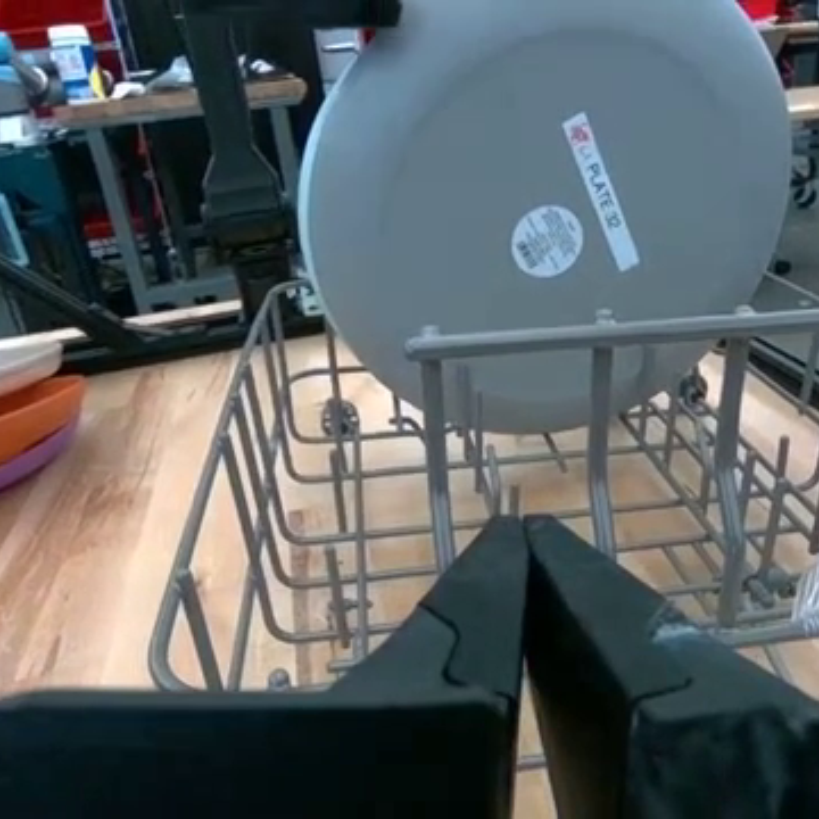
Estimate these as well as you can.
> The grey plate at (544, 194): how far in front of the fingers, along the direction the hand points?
It's 9 in.
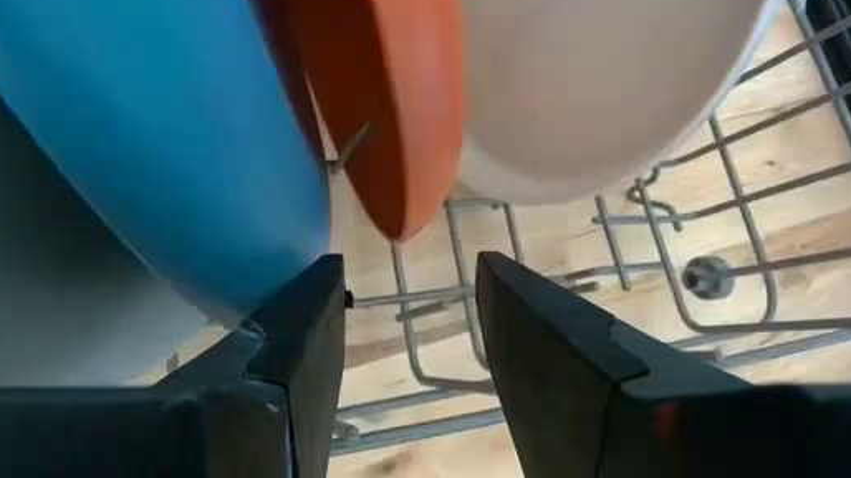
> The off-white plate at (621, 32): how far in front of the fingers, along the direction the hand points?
It's 5 in.
